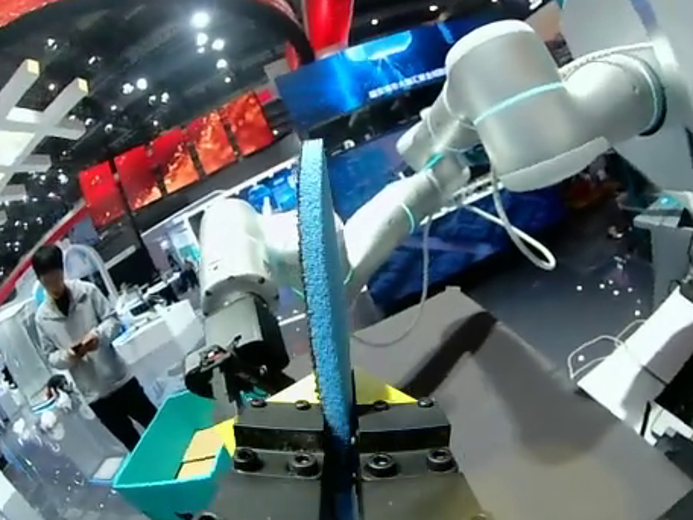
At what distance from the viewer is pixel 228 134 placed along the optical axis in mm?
5441

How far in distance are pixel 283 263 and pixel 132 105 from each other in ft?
20.589

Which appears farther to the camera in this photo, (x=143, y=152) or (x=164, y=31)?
(x=143, y=152)

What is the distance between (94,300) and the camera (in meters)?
1.347

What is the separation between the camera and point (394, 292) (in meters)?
2.507

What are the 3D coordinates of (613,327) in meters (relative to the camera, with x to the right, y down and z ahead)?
(1.433, 0.378, 1.267)

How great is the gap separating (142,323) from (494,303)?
4.874 metres

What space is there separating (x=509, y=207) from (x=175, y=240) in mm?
5381

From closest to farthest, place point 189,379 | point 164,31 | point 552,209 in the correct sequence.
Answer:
point 189,379
point 552,209
point 164,31

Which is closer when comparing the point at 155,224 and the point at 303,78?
the point at 303,78

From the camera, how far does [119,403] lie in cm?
132.1

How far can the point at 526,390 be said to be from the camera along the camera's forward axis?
0.485 m

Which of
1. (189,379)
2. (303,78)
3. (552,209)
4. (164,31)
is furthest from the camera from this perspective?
(164,31)

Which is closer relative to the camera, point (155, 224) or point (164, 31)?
point (164, 31)

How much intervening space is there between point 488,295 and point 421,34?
2.163 meters

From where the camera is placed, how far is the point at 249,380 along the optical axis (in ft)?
0.883

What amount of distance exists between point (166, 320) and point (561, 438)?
500.4 cm

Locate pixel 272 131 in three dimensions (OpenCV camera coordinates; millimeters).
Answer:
(-1382, -2372, 5540)

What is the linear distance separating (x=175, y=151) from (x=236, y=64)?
78.72 inches

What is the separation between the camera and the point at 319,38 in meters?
4.341

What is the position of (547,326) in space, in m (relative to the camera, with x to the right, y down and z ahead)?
(1.192, 0.401, 1.618)

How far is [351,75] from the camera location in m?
2.152

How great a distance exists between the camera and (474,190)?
2.430m
